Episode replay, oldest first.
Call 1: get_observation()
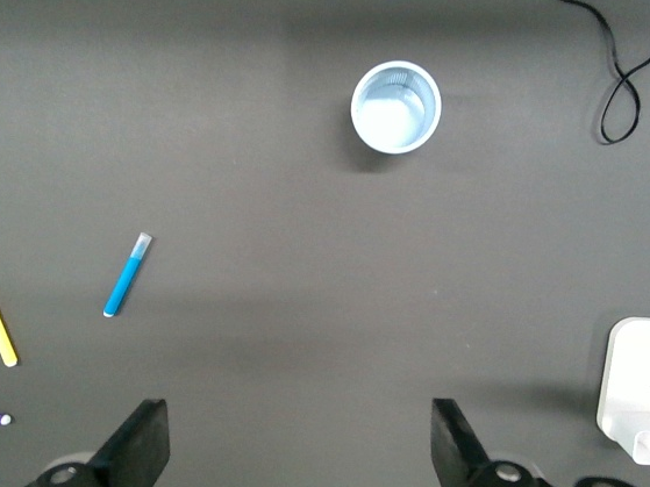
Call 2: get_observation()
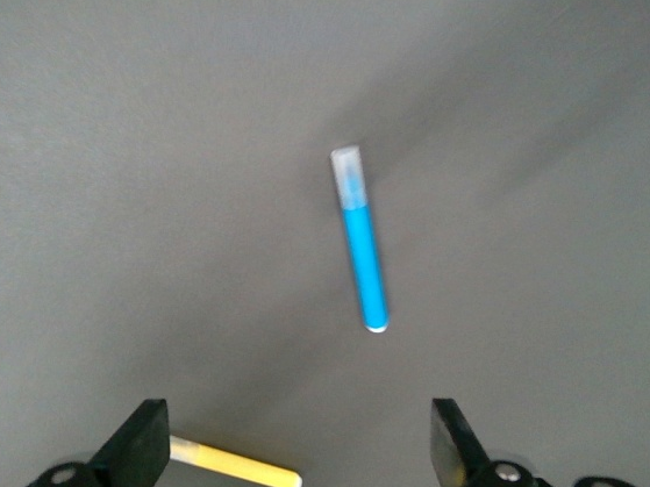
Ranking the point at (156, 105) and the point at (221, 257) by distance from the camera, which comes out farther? The point at (221, 257)
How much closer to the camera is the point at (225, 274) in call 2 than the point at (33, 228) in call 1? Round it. 0.33 m
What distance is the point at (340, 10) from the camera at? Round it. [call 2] ~0.23 m
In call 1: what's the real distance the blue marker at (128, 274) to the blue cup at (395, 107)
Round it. ~0.42 m
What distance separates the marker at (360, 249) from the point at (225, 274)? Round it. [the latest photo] ~0.09 m
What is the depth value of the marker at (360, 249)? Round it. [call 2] ~0.29 m
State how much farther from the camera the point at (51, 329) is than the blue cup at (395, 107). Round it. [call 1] ~0.10 m
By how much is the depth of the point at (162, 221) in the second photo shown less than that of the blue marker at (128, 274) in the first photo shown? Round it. 0.34 m
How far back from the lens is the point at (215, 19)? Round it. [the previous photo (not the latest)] ~0.56 m
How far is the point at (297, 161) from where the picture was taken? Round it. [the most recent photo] ~0.27 m
